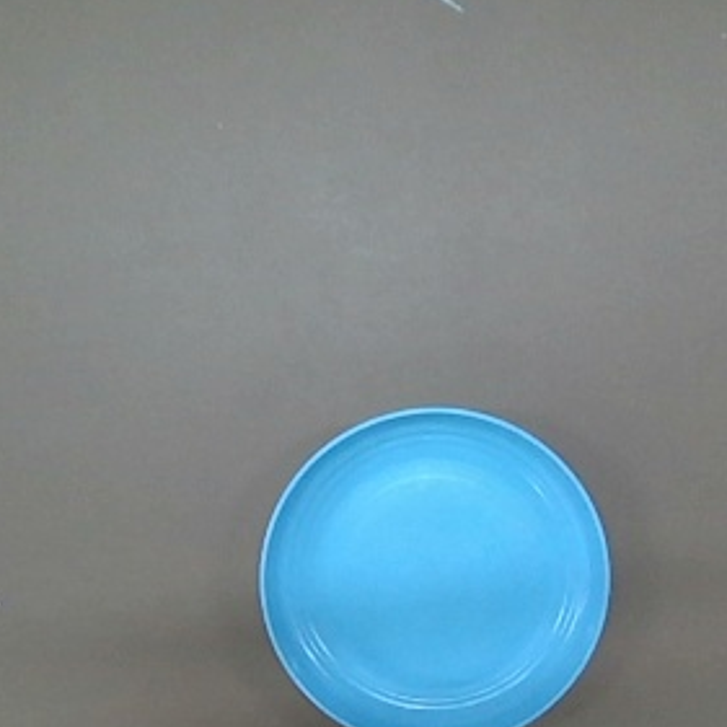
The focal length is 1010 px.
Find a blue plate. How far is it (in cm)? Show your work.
Location: (435, 565)
Edge pixels: (260, 579), (609, 579)
Apparent size = 609 - 260 = 349 px
Actual size ≈ 19.7 cm
Depth = focal length × actual size / apparent size = 1010 × 19.7 / 349 = 57.0 cm
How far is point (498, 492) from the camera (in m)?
0.58
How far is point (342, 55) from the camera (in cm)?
55.0
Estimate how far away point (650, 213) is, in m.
0.56
